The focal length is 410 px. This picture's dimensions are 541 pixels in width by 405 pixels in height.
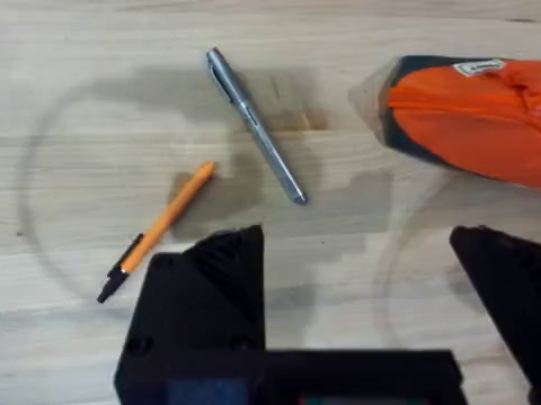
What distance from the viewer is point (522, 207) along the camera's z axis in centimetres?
39.3

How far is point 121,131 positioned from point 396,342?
1.030ft

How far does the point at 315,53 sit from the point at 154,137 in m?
0.145

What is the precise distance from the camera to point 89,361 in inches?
13.59

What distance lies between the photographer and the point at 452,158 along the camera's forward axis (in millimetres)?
330

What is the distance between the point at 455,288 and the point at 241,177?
234mm

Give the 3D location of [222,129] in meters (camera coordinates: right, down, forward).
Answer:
(-0.039, -0.059, 0.331)

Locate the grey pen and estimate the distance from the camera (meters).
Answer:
(255, 125), 0.328 meters

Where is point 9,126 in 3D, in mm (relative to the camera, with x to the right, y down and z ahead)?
(-194, -57, 304)

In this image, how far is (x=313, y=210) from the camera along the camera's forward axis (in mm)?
357

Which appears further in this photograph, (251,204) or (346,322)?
(346,322)

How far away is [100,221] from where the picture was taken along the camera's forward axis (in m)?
0.327

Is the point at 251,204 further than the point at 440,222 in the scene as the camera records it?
No

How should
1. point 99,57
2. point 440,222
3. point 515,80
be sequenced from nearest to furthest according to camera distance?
point 515,80 < point 99,57 < point 440,222

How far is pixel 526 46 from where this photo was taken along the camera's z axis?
0.365 meters

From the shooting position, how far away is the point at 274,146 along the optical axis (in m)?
0.334

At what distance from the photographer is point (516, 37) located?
0.362 meters

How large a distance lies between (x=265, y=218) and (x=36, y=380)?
0.771ft
